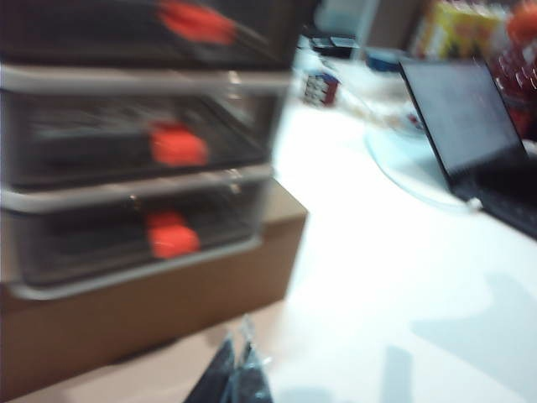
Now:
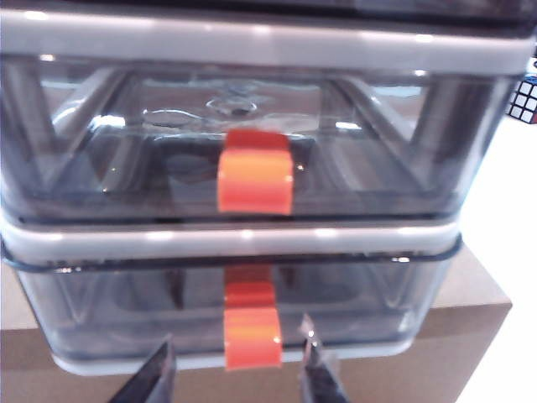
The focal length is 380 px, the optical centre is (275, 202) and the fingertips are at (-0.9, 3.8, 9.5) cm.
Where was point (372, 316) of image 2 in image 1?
[232, 225]
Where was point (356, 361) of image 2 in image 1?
[228, 259]
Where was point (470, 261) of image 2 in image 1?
[281, 194]
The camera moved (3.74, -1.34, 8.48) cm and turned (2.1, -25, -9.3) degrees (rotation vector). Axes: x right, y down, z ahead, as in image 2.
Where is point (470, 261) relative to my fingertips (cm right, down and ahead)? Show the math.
Same point in image 1: (281, 194)
Lens distortion: small
Corrected for the turn = (281, 194) rotated by (-2.1, 25, 9.3) degrees = (459, 224)
Parallax in y = 224 - 261 = -37 px
Pixels from centre = 224 - 202 = 22 px
Depth = (focal length * move down - pixels from centre * move ahead) / parallax = (380 * (-1.34) - 22 * 8.48) / (-37) = (-509.2 - 186.56) / (-37) = -695.76 / (-37) = 18.8 cm
Right of the camera = (x - centre x) * depth / focal length = (470 - 275) * 18.8 / 380 = 9.6 cm
Down from the camera = (y - centre y) * depth / focal length = (261 - 202) * 18.8 / 380 = 2.9 cm
Offset = (right, down, depth) - fingertips = (9.6, 2.9, 18.8) - (-0.9, 3.8, 9.5) = (10.5, -0.9, 9.3) cm
Between the fingers? no
